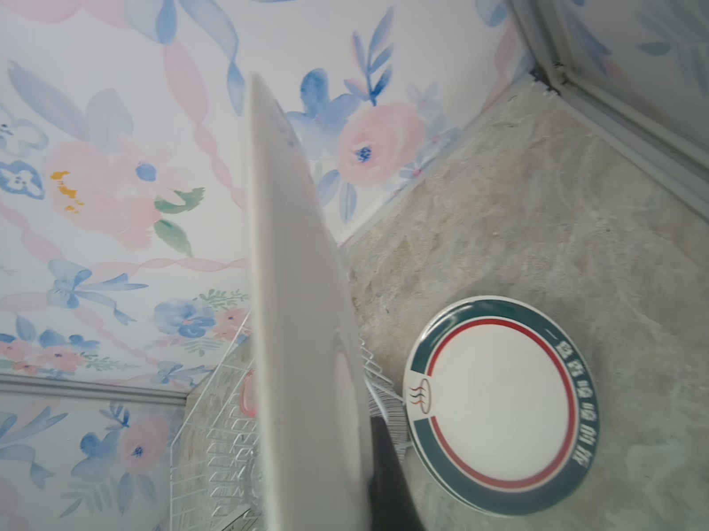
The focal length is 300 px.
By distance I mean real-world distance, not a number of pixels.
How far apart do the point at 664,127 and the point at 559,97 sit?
0.109 meters

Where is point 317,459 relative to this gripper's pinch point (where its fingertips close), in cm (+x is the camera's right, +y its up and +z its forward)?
(-0.5, 1.1, -3.0)

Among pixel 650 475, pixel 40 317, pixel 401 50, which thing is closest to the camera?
pixel 650 475

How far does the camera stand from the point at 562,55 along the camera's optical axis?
1.263ft

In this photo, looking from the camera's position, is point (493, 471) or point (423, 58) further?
point (423, 58)

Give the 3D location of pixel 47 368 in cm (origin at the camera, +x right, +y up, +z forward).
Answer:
(-77.7, -24.4, 73.8)

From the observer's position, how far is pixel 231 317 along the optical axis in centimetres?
72.2

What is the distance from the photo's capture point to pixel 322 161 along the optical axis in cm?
47.7

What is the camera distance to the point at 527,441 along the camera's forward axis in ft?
0.836

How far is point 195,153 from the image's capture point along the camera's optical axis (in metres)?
0.433

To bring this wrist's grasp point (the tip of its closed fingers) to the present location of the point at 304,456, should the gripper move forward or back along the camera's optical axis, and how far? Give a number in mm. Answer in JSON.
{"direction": "back", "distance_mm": 34}

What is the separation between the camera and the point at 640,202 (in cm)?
27.2

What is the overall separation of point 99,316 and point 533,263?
2.686ft

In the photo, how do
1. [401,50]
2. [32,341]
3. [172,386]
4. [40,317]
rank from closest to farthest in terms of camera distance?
[401,50] → [40,317] → [32,341] → [172,386]

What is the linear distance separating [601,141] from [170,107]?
1.660 ft

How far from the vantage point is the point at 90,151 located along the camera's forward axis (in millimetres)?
407

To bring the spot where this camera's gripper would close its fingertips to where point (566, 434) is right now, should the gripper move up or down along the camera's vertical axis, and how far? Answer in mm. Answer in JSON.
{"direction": "down", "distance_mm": 75}

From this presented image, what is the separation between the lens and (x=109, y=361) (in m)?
0.762

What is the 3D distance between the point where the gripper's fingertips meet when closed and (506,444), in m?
0.239

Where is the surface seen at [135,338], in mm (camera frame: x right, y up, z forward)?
(-532, -166, 715)

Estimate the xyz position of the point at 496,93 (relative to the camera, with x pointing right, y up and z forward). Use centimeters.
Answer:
(20.9, 24.0, 44.6)

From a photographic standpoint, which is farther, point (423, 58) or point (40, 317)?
point (40, 317)

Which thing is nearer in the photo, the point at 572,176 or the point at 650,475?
the point at 650,475

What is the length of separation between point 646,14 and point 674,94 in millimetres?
77

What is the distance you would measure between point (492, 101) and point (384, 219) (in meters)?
0.232

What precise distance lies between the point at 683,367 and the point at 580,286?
84 millimetres

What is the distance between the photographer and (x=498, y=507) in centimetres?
25.3
